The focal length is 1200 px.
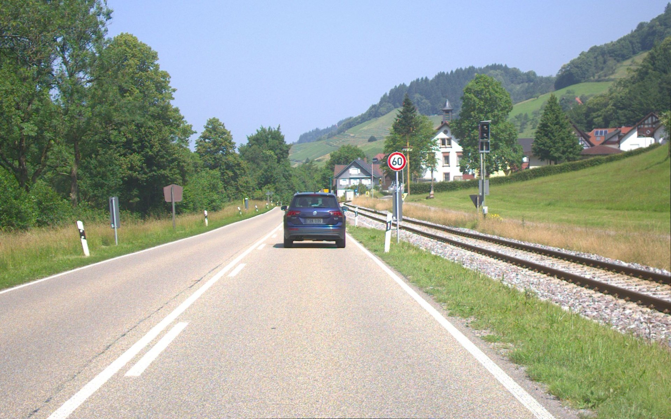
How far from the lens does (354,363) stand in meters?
11.2

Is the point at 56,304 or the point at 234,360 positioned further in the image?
the point at 56,304

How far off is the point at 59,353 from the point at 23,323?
128 inches

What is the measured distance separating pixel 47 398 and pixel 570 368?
4.50 m

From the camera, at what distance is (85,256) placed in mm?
31459

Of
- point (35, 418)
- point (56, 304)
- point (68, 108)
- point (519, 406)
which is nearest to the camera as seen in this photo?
point (35, 418)

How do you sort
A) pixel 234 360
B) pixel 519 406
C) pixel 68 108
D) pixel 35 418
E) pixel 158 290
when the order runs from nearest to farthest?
pixel 35 418
pixel 519 406
pixel 234 360
pixel 158 290
pixel 68 108

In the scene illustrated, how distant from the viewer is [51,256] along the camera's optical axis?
92.2ft

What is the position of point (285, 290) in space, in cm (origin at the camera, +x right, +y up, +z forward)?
(-79, -140, 1979)

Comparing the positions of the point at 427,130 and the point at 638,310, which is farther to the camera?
the point at 427,130

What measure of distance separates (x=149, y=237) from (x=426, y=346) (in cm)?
3204

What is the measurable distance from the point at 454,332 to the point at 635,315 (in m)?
4.64

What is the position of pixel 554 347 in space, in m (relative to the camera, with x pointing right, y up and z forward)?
(2.27, -1.45, 12.30)

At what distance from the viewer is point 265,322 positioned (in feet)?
48.3

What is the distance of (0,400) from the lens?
914cm

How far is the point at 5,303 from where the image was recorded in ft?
60.3

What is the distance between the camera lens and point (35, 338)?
43.2 ft

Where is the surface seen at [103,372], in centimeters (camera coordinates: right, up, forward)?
(-203, -147, 1056)

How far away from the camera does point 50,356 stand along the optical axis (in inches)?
461

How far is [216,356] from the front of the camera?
38.3ft

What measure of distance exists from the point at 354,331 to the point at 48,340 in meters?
3.44

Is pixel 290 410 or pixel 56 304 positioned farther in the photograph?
pixel 56 304

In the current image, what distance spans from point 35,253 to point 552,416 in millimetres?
19990
